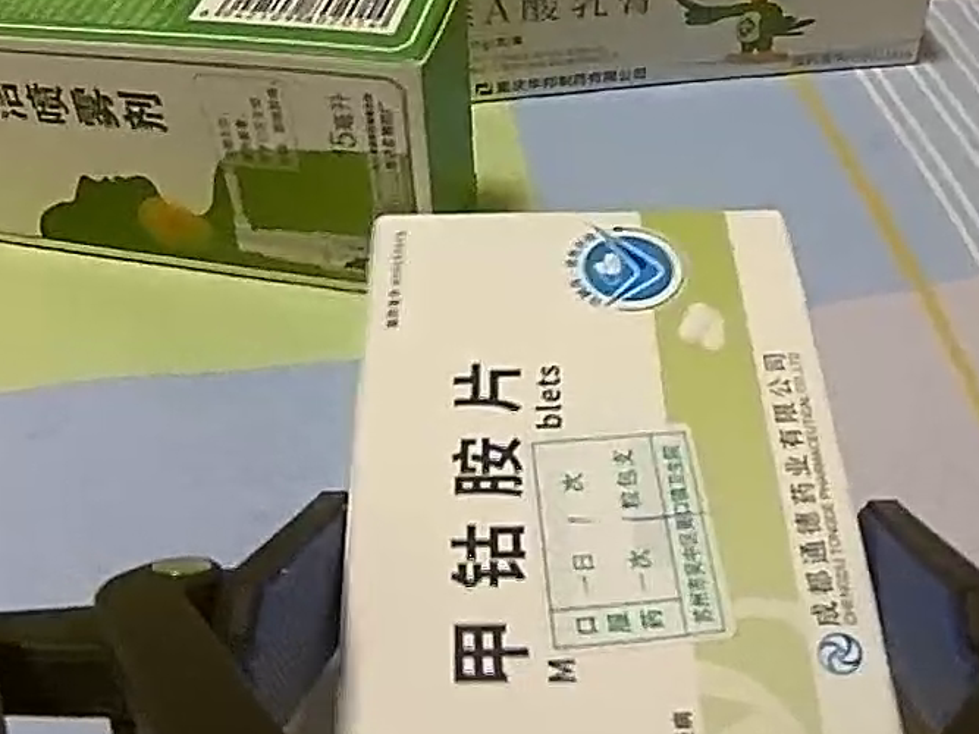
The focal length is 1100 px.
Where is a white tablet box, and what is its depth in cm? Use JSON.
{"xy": [608, 505], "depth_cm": 14.0}
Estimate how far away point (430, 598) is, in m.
0.13
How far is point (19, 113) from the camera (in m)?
0.18
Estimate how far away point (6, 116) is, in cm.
17.6
